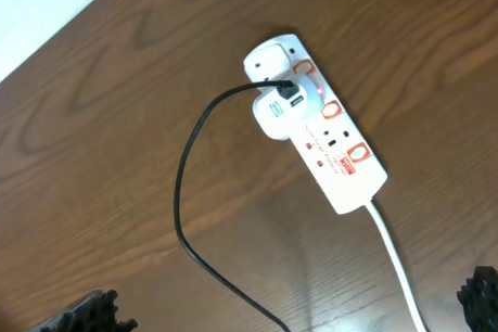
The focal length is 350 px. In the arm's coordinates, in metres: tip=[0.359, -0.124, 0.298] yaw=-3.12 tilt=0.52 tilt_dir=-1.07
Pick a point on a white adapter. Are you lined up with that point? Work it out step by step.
White adapter: at (304, 116)
Where the gripper would land: (349, 221)
Gap right in the image: about -0.042 m
Gap up in the image: about 0.109 m
Image right, in the arm's axes = (cos(yaw), sin(yaw)) = (cos(-3.12), sin(-3.12)) = (-1.000, -0.022)
Image up, in the arm's axes = (-sin(yaw), cos(yaw)) = (0.022, -1.000)
Move = gap right * image right + gap up * image up = -0.042 * (-1.000, -0.022) + 0.109 * (0.022, -1.000) = (0.044, -0.108) m
New position = tip + move = (0.359, -0.124) + (0.044, -0.108) = (0.403, -0.232) m
Distance to move = sqrt(0.044^2 + (-0.108)^2) = 0.117 m
Lined up (within 0.02 m)? 0.117 >= 0.02, so no
